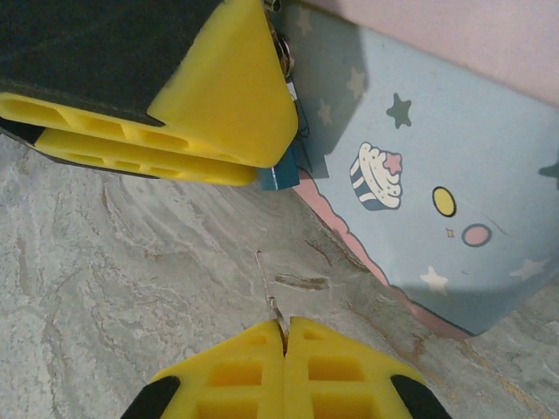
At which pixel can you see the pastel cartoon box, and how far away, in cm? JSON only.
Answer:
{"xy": [437, 157], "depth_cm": 6.5}

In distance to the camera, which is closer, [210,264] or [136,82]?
[136,82]

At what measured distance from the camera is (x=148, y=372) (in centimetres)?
14.5

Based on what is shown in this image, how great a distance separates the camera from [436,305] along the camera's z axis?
3.21 inches

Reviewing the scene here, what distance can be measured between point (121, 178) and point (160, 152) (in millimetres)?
133

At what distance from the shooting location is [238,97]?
71mm

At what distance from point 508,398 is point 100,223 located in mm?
209

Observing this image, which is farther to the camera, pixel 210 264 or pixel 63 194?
pixel 63 194

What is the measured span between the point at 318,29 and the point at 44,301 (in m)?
0.190

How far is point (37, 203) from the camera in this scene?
0.223 meters

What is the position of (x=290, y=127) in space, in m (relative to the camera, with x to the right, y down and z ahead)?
(0.003, -0.022, 0.089)

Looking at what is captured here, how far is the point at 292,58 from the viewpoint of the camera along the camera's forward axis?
91mm

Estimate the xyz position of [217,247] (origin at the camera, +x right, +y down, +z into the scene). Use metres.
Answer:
(-0.032, 0.019, 0.171)

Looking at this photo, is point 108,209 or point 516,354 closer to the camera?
point 516,354

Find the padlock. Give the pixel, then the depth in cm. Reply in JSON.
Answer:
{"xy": [279, 177], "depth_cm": 9.7}

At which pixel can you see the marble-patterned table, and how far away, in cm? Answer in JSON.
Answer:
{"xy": [131, 262], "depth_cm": 17.9}

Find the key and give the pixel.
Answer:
(272,305)

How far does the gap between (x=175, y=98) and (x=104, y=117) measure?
1.4 centimetres

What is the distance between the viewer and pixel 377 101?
2.86 inches

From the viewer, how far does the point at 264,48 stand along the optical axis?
2.82 inches

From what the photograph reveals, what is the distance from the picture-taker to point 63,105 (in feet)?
0.190
